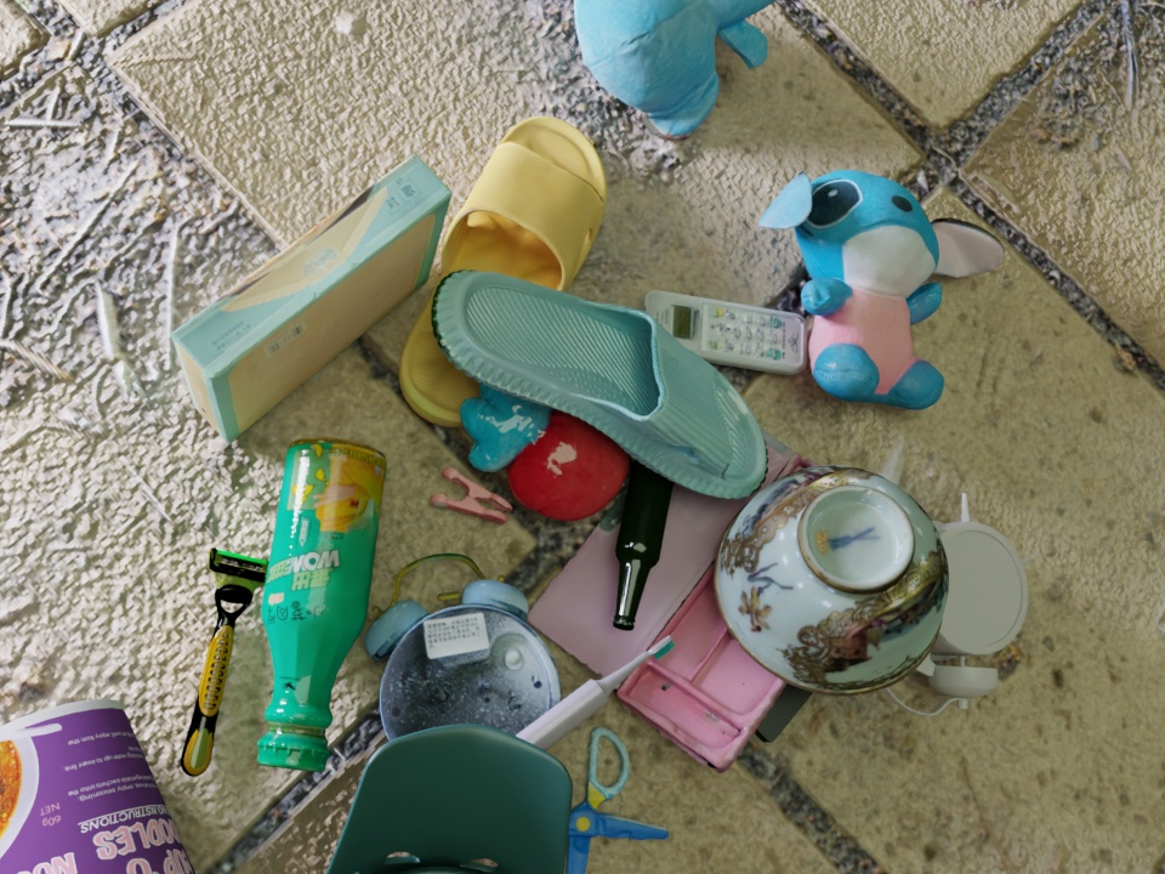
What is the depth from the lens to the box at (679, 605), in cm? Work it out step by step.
Edge pixels: (594, 528), (786, 688)
True size parallel to the image plane ≈ 18.1 cm
Size in pixels = √((786 - 594)² + (688 - 528)²) = 250 px
Focal length ≈ 1110 px
Distance from the camera = focal length · true size / size in pixels = 1110 · 18.1 / 250 = 80.4 cm
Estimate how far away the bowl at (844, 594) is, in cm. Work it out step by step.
Edge pixels: (714, 580), (948, 580)
True size parallel to the image plane ≈ 15.5 cm
Size in pixels = 948 - 714 = 234 px
Distance from the camera = focal length · true size / size in pixels = 1110 · 15.5 / 234 = 73.5 cm
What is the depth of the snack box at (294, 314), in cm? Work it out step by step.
Edge pixels: (190, 394), (450, 199)
True size parallel to the image plane ≈ 21.4 cm
Size in pixels = √((450 - 190)² + (394 - 199)²) = 325 px
Distance from the camera = focal length · true size / size in pixels = 1110 · 21.4 / 325 = 73.1 cm
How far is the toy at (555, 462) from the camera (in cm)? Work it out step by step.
Edge pixels: (460, 406), (623, 487)
True size parallel to the image plane ≈ 12.8 cm
Size in pixels = √((623 - 460)² + (487 - 406)²) = 182 px
Distance from the camera = focal length · true size / size in pixels = 1110 · 12.8 / 182 = 78.1 cm
